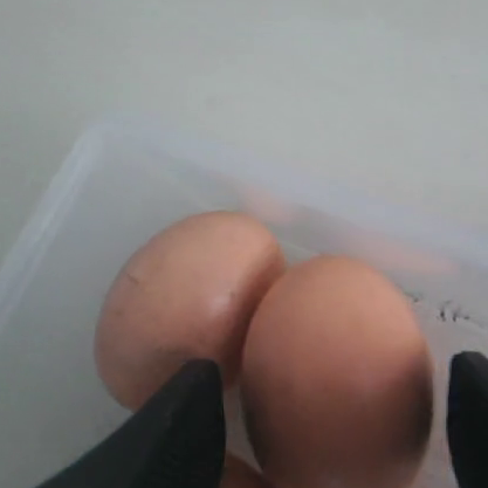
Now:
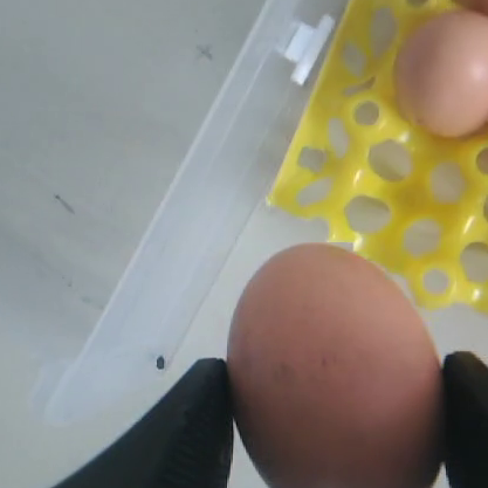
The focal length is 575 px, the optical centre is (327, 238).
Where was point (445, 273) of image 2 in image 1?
out of view
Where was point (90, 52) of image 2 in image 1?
out of view
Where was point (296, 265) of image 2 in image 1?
moved
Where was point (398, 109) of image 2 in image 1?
out of view
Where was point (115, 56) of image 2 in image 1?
out of view
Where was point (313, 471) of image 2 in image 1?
moved
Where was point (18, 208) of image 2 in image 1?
out of view
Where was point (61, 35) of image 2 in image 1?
out of view
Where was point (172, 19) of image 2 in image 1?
out of view
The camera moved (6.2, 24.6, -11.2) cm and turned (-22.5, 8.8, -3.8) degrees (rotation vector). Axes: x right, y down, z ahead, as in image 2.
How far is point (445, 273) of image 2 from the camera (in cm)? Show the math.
Same point in image 1: out of view, so can't triangulate
Depth by eye: about 21.4 cm
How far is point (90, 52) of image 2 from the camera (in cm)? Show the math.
Same point in image 1: out of view, so can't triangulate
Depth by eye: about 29.0 cm
